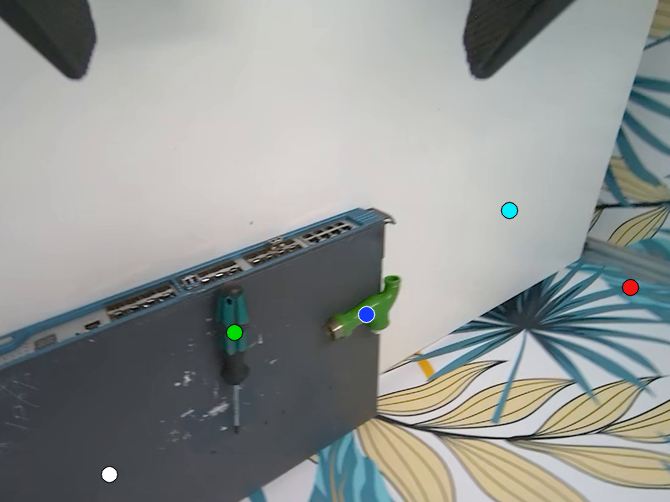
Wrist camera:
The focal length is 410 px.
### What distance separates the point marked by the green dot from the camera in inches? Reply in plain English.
That's 13.8 inches.

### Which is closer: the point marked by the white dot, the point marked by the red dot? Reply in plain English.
Should be the point marked by the white dot.

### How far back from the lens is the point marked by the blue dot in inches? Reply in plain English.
Somewhere near 18.4 inches.

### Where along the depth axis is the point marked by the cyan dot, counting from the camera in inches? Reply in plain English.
About 27.5 inches.

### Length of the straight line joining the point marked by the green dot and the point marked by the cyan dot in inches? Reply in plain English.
The distance is about 20.3 inches.

